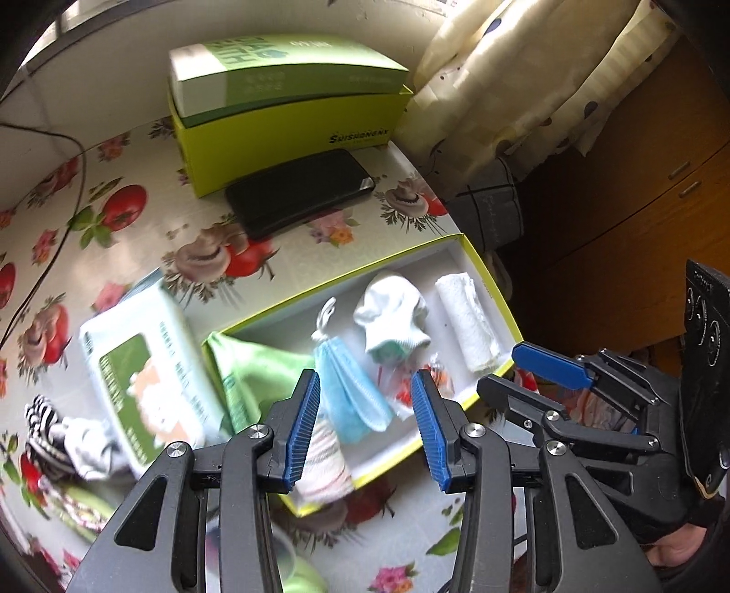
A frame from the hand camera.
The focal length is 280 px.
distance from camera to the spot at pixel <210, 128>, in cm? Tell me briefly.
Around 18.3 centimeters.
What's the distance between the spot at pixel <518, 150> and the spot at pixel <210, 128>, in cm? Tell me briefly.
approx 78.2 centimeters
What's the range from the camera to the spot at pixel <518, 150>, in cm? Tell me briefly.
Roughly 62.4 centimeters from the viewpoint.
What depth does the camera see the spot at pixel <421, 152> at, in cm? Tell me briefly.
Close to 37.5 centimeters.
Checking: how far is the spot at pixel <142, 258> from my camera right now, in cm? Tell me briefly.
Depth: 21.5 centimeters.
How far apart, point to point, are the spot at pixel <421, 152> and the spot at pixel <218, 322>, in cm? Tell me briefly.
Roughly 36.2 centimeters.
